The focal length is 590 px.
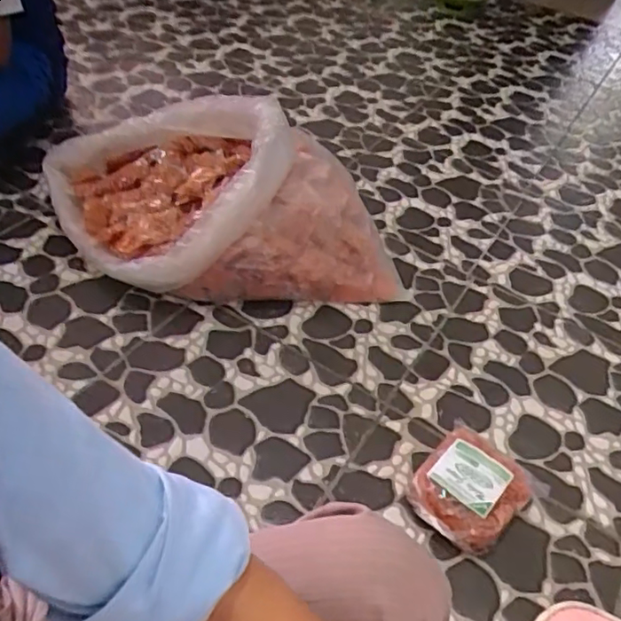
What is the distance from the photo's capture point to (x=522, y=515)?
2.753 ft

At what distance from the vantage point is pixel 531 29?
175.0 cm

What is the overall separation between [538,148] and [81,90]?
42.66 inches

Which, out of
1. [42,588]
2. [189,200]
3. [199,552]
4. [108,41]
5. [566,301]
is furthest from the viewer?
[108,41]

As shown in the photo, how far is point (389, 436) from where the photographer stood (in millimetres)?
904

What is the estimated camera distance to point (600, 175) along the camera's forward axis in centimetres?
144.5

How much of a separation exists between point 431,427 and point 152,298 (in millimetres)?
524

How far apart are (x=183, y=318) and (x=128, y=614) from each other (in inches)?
30.54

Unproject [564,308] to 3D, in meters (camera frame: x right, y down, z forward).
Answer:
(0.492, -0.004, 1.142)

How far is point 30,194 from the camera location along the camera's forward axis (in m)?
1.060

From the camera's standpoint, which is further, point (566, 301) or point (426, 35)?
point (426, 35)

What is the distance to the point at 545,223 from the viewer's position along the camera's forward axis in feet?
4.264

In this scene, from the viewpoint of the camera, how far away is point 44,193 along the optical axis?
41.94 inches

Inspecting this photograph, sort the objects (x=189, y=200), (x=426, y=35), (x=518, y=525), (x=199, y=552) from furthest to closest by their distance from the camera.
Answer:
(x=426, y=35) > (x=189, y=200) > (x=518, y=525) > (x=199, y=552)

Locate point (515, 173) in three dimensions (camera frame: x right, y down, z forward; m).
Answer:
(0.486, -0.324, 1.397)

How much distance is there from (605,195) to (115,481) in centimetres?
140.8

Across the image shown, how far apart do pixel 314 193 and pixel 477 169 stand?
1.771 ft

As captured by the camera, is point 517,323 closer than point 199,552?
No

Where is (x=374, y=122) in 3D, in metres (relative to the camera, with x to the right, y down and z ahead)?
(0.153, -0.446, 1.402)

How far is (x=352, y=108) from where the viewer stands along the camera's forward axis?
4.631 ft

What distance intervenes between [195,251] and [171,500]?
0.729 m

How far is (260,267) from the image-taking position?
980mm

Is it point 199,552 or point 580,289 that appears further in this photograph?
point 580,289
